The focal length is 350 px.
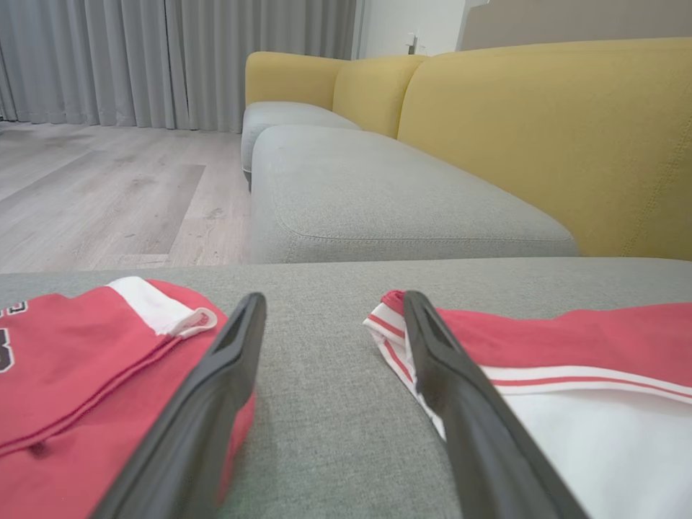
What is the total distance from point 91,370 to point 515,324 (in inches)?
8.69

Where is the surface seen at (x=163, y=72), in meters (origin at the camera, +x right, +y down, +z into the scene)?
(-1.539, -1.587, 2.944)

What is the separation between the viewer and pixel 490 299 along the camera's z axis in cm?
29.1

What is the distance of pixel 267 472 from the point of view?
139 mm

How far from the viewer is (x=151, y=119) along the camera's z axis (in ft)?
10.046

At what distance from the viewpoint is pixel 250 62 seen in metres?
2.435

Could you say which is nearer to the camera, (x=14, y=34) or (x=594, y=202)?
(x=594, y=202)

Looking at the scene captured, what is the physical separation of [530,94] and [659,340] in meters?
0.782

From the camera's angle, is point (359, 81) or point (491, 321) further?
point (359, 81)

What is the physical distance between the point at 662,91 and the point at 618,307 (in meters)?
0.487

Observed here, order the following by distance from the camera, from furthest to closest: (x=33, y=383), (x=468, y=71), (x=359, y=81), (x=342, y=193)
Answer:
(x=359, y=81), (x=468, y=71), (x=342, y=193), (x=33, y=383)

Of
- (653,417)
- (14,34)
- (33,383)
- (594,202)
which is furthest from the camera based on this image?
(14,34)

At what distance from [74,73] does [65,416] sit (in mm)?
3733

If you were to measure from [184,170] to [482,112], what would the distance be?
5.196 feet

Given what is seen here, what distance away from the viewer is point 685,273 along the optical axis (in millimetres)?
430

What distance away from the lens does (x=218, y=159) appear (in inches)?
87.94

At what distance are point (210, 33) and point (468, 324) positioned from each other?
3.533 meters

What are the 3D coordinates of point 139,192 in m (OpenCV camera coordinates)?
(-0.919, -0.298, 1.534)

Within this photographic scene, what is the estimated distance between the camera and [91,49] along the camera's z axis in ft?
8.967

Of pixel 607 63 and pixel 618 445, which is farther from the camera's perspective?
pixel 607 63

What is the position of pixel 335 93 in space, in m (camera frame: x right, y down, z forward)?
(-0.073, -1.152, 2.481)

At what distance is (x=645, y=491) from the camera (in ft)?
0.440

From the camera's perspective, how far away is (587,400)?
167 millimetres
